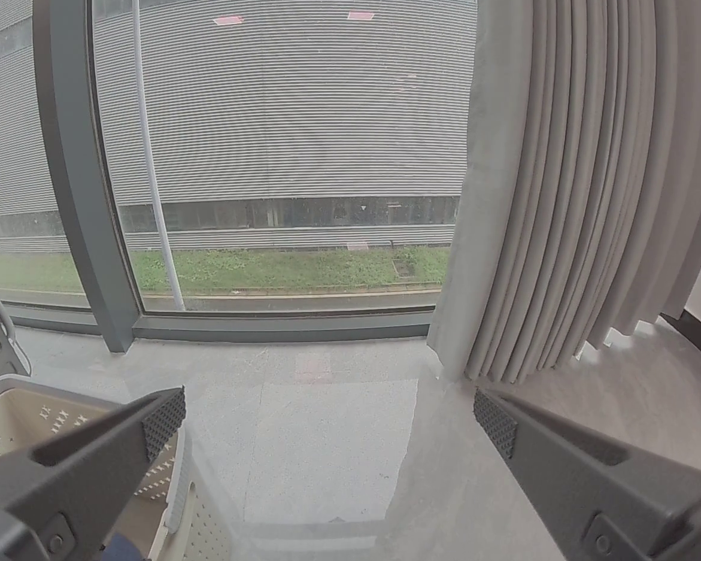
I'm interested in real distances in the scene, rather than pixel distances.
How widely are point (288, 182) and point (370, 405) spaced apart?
2.015ft

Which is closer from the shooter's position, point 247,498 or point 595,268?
point 247,498

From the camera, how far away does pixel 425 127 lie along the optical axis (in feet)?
2.479

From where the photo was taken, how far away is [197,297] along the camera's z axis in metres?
0.948

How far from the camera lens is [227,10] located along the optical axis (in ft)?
1.779

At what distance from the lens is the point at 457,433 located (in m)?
0.697

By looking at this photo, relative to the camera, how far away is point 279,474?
0.600 metres

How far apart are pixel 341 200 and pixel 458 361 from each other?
527 millimetres

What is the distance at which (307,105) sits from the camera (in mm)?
694

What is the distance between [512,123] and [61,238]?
50.53 inches

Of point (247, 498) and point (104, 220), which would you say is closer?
point (247, 498)

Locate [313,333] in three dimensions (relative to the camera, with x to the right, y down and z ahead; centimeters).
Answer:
(-11.0, 16.3, 95.6)

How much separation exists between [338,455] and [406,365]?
33.3 cm

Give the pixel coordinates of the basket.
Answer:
(197, 544)

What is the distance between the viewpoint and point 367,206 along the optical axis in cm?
85.5

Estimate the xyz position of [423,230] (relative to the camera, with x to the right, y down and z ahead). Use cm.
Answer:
(21.8, -14.6, 91.2)

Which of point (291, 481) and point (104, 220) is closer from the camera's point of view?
point (291, 481)

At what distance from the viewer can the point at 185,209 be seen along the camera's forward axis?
31.40 inches
